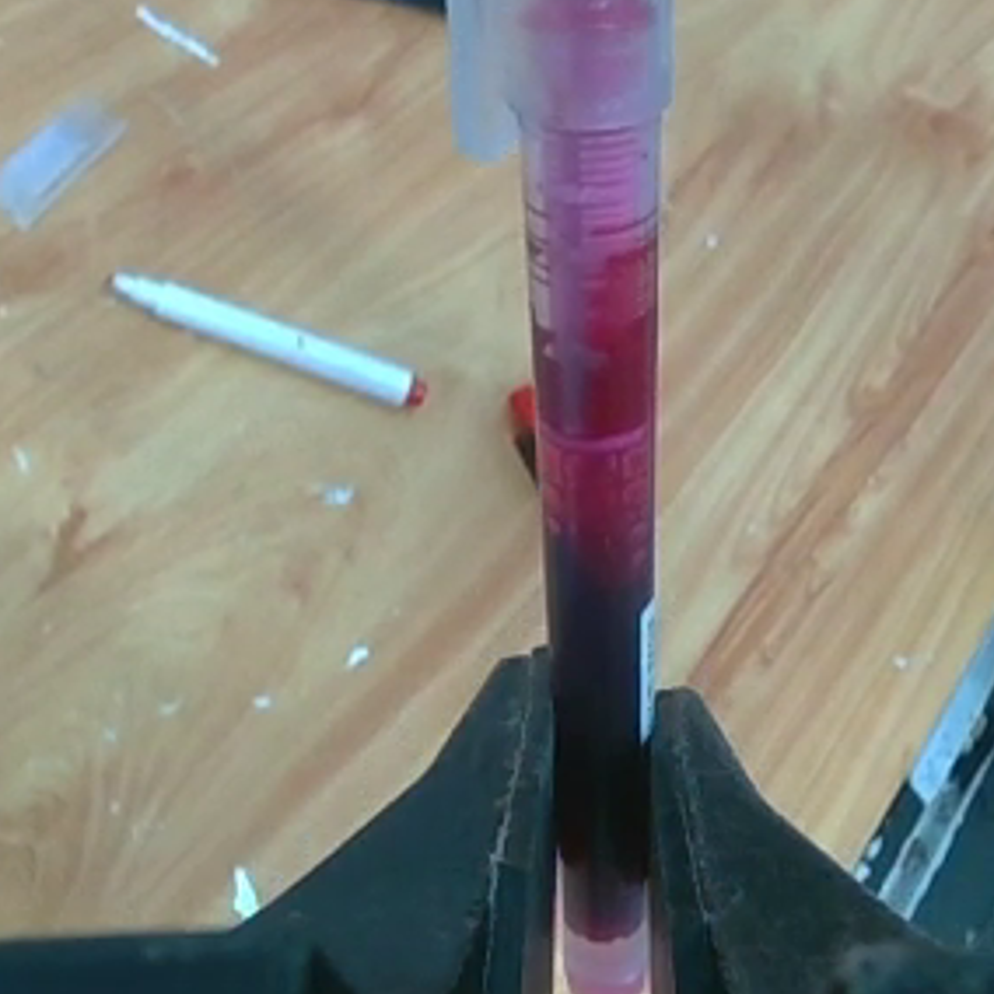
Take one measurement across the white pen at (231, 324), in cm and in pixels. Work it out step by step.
Physical span ≈ 8.3 cm
Endpoints: (112, 280), (424, 396)
Span in the image = √((424 − 112)² + (396 − 280)²) = 333 px
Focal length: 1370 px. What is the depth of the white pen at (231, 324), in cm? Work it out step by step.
Depth = focal length × physical span ÷ span in the image = 1370 × 8.3 ÷ 333 = 34.1 cm
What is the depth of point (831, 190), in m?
0.476
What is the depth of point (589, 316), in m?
0.100
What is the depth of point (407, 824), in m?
0.099
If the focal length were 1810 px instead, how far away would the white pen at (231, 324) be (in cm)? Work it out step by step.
Depth = focal length × physical span ÷ span in the image = 1810 × 8.3 ÷ 333 = 45.1 cm
